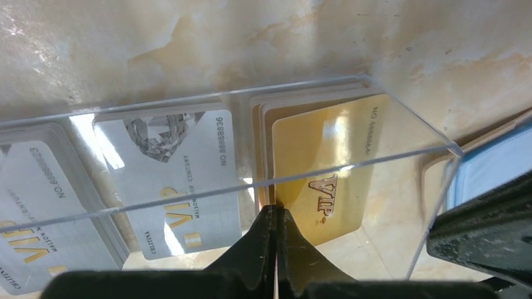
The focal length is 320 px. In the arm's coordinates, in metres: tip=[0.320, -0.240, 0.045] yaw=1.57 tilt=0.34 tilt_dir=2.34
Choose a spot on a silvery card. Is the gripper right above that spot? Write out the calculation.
Silvery card: at (168, 146)
Spot straight below the gripper: (269, 199)
Offset right in the image ≈ -0.043 m
Offset up in the image ≈ 0.034 m
Image right, in the arm's axes = (cos(yaw), sin(yaw)) = (cos(1.57), sin(1.57)) = (0.001, 1.000)
Image up, in the arm's axes = (-sin(yaw), cos(yaw)) = (-1.000, 0.001)
Move = offset right · image right + offset up · image up = -0.043 · (0.001, 1.000) + 0.034 · (-1.000, 0.001) = (-0.034, -0.043) m
Goal = tip + move = (0.320, -0.240) + (-0.034, -0.043) = (0.286, -0.283) m
Distance to move = √((-0.034)² + (-0.043)²) = 0.055 m
Lined up (within 0.02 m)? 0.055 ≥ 0.02, so no
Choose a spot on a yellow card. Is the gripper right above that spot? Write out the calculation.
Yellow card: at (325, 138)
Spot straight below the gripper: (269, 199)
Offset right in the image ≈ 0.024 m
Offset up in the image ≈ 0.036 m
Image right, in the arm's axes = (cos(yaw), sin(yaw)) = (cos(1.57), sin(1.57)) = (0.001, 1.000)
Image up, in the arm's axes = (-sin(yaw), cos(yaw)) = (-1.000, 0.001)
Move = offset right · image right + offset up · image up = 0.024 · (0.001, 1.000) + 0.036 · (-1.000, 0.001) = (-0.036, 0.024) m
Goal = tip + move = (0.320, -0.240) + (-0.036, 0.024) = (0.284, -0.216) m
Distance to move = √((-0.036)² + 0.024²) = 0.043 m
Lined up (within 0.02 m)? 0.043 ≥ 0.02, so no
